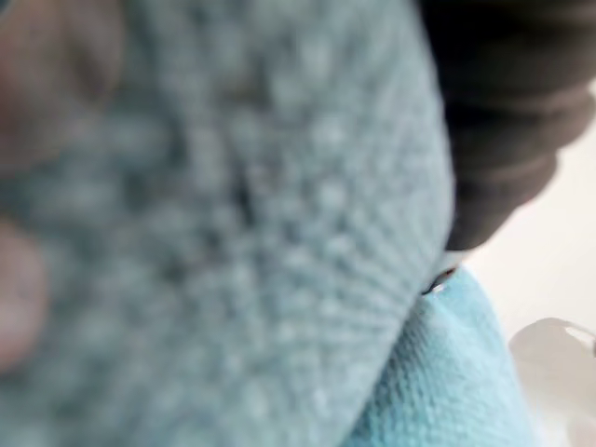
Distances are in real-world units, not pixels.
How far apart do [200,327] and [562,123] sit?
0.322ft

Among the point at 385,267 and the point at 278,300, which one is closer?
the point at 278,300

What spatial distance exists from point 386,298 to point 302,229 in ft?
0.099

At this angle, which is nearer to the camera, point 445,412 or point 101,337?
point 101,337

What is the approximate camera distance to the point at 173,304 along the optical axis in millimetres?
59

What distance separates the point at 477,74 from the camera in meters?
0.061

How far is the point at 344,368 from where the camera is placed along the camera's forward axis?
68 mm

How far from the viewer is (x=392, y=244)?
80mm

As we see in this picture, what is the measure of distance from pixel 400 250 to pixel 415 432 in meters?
0.048

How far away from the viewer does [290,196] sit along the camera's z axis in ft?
0.216

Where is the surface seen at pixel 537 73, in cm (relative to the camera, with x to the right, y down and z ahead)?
(4.9, -3.4, 6.1)

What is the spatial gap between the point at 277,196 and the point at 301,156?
0.011 m

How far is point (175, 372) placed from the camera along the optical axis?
57mm

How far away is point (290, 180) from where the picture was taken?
0.065m

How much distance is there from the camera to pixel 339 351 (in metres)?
0.064

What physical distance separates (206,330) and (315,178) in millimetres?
42

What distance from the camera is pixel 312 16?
1.38 inches

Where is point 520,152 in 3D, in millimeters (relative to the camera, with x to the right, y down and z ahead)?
(54, -20, 72)

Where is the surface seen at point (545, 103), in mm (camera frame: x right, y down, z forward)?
(55, -29, 65)

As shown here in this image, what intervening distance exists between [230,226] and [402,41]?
0.157 ft
